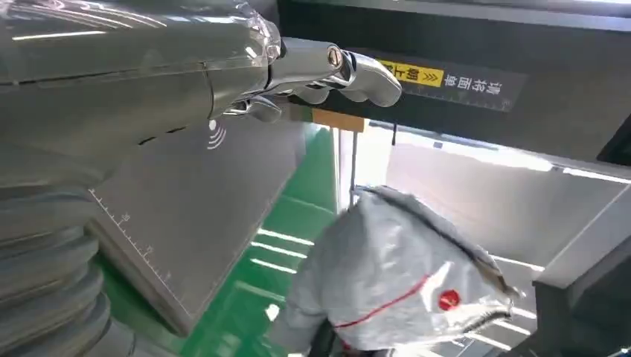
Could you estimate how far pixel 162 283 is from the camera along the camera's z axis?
0.316m

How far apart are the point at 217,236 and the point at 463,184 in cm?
266.6

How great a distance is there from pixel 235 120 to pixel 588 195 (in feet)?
9.170

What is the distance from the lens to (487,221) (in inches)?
110.44

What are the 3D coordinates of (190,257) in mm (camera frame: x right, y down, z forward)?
(-144, 85, 349)

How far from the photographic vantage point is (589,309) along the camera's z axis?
2.647 meters

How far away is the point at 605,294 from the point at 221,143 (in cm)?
334.8

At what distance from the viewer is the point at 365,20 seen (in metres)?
0.357

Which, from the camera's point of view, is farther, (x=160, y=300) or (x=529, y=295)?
(x=529, y=295)

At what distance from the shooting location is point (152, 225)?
0.284 m

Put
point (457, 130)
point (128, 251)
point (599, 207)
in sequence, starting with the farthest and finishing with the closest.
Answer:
1. point (599, 207)
2. point (457, 130)
3. point (128, 251)

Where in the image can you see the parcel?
(402, 276)

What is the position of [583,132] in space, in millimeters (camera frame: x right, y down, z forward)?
(285, -52, 342)

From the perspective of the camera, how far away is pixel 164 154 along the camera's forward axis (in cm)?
27.9

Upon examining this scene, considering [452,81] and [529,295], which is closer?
[452,81]

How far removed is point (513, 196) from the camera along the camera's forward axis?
100.73 inches

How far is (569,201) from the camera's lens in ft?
7.771

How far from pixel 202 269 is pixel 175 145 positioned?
164mm
